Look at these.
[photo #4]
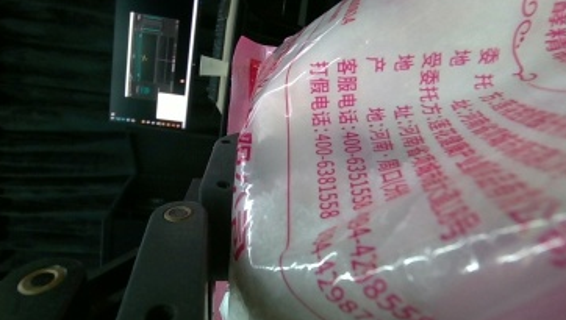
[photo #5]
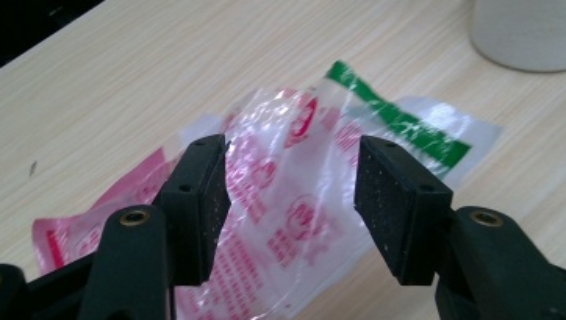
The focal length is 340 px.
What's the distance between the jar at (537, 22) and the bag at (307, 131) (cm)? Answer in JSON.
{"estimate_cm": 14}

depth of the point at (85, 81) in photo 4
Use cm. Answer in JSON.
{"estimate_cm": 194}

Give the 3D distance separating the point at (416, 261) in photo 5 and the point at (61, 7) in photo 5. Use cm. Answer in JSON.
{"estimate_cm": 216}

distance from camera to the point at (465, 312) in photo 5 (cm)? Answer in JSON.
{"estimate_cm": 7}

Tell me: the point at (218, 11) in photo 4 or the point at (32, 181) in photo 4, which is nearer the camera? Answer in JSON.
{"estimate": "point at (218, 11) in photo 4"}

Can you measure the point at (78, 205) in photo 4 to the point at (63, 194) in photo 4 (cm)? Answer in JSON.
{"estimate_cm": 11}

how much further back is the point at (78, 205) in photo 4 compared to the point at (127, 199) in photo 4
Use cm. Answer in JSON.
{"estimate_cm": 32}

